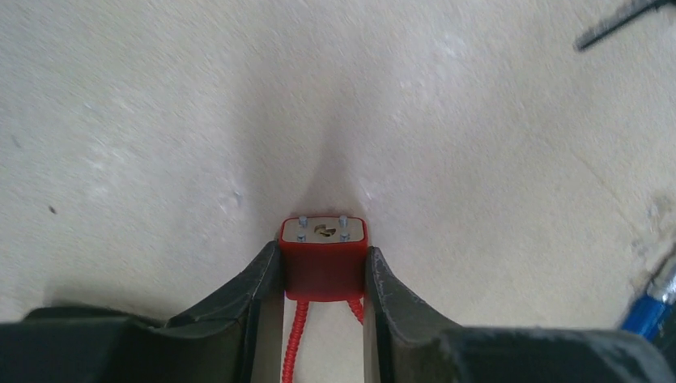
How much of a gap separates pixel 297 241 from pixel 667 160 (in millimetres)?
172

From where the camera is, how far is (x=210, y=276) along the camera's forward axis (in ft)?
0.502

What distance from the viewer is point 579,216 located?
0.162m

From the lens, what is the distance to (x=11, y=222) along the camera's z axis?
134 millimetres

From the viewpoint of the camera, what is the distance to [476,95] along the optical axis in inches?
5.27

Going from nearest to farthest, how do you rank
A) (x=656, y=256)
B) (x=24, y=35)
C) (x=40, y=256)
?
(x=24, y=35) < (x=40, y=256) < (x=656, y=256)

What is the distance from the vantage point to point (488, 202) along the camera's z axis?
0.504ft

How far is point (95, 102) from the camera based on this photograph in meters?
0.121

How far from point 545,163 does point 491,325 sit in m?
0.092

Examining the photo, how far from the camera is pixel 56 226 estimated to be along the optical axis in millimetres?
136

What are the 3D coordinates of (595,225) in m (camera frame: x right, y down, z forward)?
(0.126, 0.017, 0.165)

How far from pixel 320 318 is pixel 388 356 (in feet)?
0.345

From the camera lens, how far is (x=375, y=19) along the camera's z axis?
0.120 meters

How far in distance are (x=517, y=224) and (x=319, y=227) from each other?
0.095 meters

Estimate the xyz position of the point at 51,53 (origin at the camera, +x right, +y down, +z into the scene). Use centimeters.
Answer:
(-9.3, -4.4, 11.4)

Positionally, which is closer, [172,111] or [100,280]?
[172,111]

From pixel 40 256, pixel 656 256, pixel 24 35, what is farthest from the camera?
pixel 656 256

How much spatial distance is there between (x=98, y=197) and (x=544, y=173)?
0.184 metres

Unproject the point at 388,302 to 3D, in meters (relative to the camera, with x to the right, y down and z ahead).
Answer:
(0.012, 0.027, 0.085)

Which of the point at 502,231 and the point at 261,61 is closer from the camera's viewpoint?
the point at 261,61

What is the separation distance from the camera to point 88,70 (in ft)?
0.382

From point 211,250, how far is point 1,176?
0.077 meters
